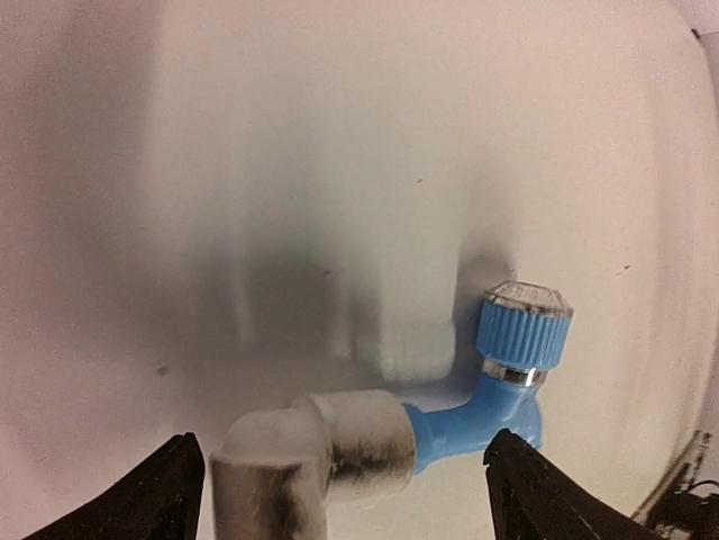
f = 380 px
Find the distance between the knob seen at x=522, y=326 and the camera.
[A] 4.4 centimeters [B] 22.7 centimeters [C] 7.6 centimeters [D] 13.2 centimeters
D

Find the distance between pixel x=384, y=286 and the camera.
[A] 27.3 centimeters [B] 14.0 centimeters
B

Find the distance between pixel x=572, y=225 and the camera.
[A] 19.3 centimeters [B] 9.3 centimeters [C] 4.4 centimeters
A

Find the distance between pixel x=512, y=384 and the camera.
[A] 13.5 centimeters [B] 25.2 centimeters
A

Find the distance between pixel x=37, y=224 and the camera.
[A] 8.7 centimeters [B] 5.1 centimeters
A

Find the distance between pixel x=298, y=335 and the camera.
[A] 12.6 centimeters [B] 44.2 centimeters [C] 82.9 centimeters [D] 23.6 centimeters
A

